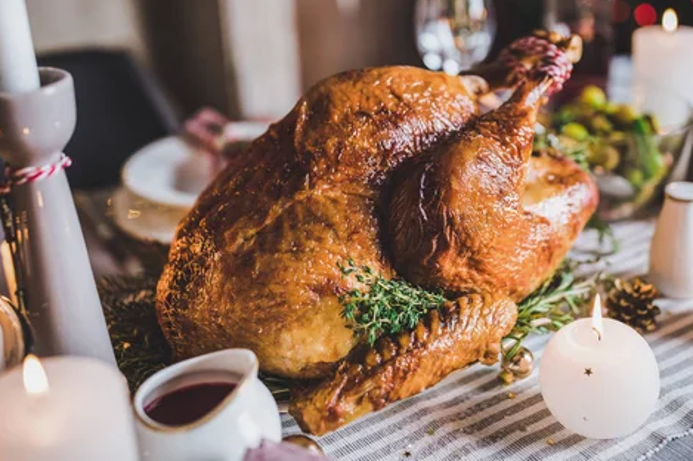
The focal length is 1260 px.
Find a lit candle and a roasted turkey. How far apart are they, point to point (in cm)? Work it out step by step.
Lit candle: at (599, 377), depth ≈ 88.4 cm
Roasted turkey: at (377, 217), depth ≈ 95.5 cm
Gap across the image ≈ 19.0 cm
Depth gap = 95.5 − 88.4 = 7.1 cm
Distance = √(gap across the image² + depth gap²) = √(19.0² + 7.1²) = 20.3 cm
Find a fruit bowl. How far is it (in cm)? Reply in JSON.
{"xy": [622, 145], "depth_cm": 117.9}
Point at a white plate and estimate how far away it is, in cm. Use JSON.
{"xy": [167, 183], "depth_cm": 127.0}
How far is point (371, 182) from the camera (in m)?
0.960
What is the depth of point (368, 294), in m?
0.925
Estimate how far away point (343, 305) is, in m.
0.916
